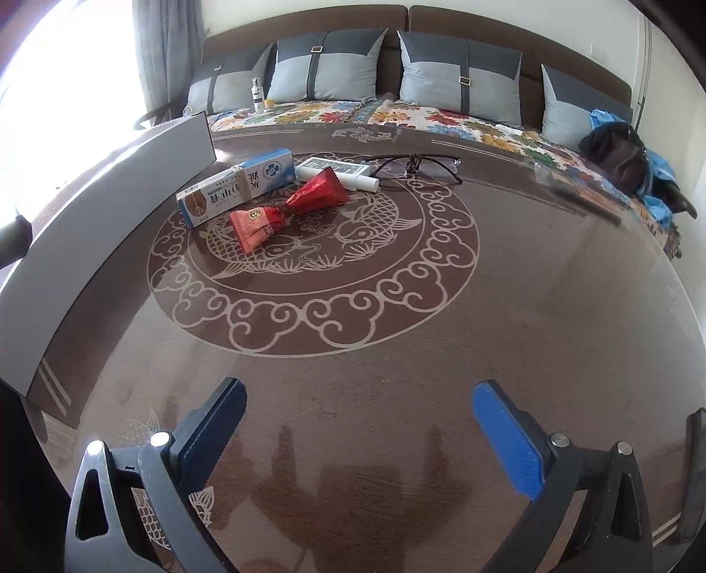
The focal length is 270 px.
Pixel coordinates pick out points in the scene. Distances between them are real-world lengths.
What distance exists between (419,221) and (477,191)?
4.68 inches

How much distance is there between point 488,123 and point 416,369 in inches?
45.37

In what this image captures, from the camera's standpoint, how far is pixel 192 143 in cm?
32.1

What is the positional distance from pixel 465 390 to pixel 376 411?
2.20 inches

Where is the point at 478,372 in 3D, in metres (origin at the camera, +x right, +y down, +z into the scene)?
(0.077, 0.045, 0.158)

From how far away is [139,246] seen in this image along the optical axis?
24.8 centimetres

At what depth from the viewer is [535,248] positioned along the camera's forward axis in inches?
9.23

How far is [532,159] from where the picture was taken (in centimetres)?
41.9

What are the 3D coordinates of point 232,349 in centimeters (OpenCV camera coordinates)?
(-8.5, 3.2, 16.9)

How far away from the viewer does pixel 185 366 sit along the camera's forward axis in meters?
0.159

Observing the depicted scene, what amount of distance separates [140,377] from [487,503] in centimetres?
24.5

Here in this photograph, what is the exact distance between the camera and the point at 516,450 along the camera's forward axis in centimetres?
6.8

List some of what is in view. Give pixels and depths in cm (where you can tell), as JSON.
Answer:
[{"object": "brown patterned table", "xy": [530, 309], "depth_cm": 18.7}, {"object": "white tube", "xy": [344, 178], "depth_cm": 28.3}, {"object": "red twisted wrapper", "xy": [291, 207], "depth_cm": 23.8}, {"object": "blue-white carton", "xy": [236, 187], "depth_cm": 26.3}, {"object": "white cardboard box", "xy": [88, 229]}]

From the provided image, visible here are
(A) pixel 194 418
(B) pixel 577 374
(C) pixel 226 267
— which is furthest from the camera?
(C) pixel 226 267

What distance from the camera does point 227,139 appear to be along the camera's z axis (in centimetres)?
48.1

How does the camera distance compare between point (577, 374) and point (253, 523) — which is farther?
point (577, 374)

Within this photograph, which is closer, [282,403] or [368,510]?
[368,510]

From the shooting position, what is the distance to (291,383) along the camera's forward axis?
155 mm
